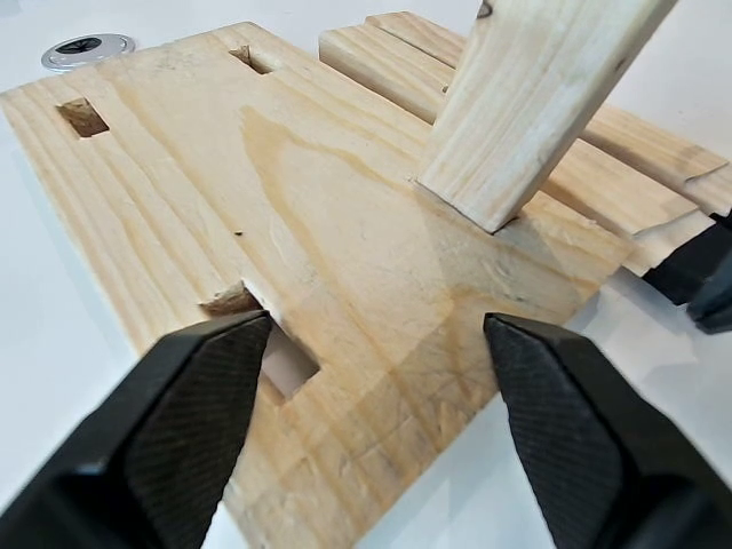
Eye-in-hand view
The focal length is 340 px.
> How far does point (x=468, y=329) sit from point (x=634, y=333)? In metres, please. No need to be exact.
0.08 metres
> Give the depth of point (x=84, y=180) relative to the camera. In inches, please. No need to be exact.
5 inches
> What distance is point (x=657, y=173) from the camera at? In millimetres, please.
143 millimetres
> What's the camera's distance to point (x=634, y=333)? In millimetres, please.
127 millimetres
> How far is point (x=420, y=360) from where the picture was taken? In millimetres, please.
88 millimetres
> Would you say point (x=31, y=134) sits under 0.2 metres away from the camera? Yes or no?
yes
